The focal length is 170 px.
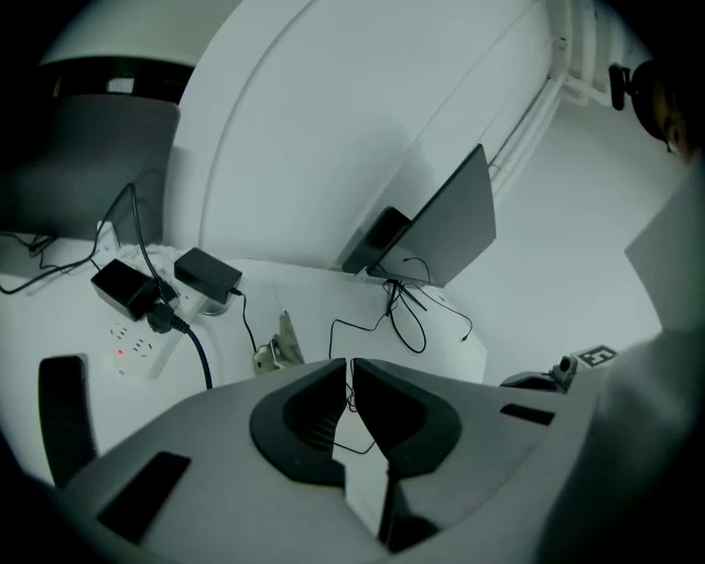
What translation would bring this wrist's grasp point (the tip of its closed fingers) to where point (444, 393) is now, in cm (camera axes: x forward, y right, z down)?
(-5.6, 3.0, -0.8)

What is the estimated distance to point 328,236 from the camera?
1.713ft

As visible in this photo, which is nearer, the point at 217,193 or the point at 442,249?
the point at 217,193

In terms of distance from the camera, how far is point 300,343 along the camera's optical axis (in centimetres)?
27.5

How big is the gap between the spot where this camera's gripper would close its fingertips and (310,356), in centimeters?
19.1

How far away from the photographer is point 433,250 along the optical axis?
0.436 meters

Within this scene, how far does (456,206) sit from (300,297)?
40.7 centimetres

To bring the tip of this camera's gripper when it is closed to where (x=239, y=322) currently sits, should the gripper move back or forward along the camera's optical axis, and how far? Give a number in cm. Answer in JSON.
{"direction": "forward", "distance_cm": 12.5}

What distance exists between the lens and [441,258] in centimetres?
50.3

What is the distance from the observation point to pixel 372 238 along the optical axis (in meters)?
0.451

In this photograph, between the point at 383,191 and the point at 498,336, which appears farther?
the point at 498,336

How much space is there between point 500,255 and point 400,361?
1.061 m

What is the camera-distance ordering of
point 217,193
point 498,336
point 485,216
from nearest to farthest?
1. point 217,193
2. point 485,216
3. point 498,336

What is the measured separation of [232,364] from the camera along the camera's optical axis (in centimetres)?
18.5

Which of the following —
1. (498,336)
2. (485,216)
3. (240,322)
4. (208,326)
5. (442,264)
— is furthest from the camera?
(498,336)

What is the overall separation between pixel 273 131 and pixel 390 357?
0.556 meters

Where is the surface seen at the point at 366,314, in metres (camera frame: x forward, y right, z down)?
(0.447, 0.043, 0.095)

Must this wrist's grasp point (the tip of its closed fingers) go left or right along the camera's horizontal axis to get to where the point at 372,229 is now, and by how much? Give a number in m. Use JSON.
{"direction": "right", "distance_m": 0.051}

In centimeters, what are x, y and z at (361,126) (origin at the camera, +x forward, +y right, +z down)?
(31.4, 2.8, -36.7)

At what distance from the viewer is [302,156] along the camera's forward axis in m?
0.314

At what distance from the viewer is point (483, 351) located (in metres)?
0.816

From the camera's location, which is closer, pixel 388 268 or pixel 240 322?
pixel 240 322

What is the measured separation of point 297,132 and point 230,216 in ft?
0.780

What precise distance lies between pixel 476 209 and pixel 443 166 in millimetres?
299

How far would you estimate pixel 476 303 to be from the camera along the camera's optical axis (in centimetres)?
98.5

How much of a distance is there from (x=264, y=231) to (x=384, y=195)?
0.385 m

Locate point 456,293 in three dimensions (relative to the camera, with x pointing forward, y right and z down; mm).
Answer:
(1081, 765, 100)
